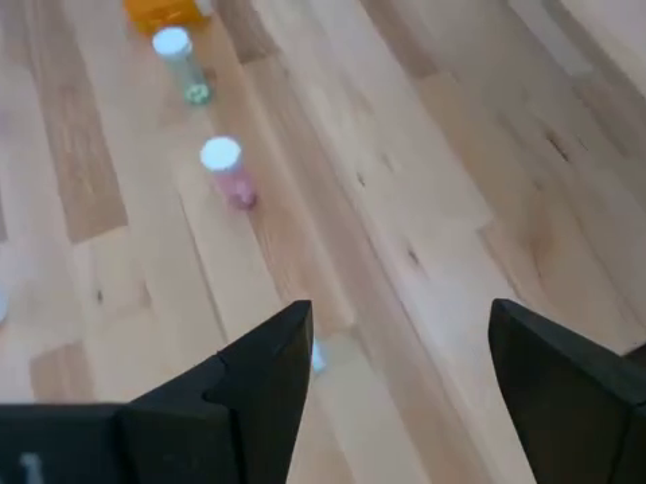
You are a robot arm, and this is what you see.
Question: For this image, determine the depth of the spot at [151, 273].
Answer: 34.0 centimetres

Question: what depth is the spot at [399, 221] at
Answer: 33.5 centimetres

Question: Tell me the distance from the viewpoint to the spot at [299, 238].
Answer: 33.9 centimetres

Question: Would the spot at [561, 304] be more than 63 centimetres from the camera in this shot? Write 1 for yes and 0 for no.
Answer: 0

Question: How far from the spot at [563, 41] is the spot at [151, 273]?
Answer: 41.2 centimetres

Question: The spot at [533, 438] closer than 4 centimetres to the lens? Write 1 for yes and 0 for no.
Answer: 0

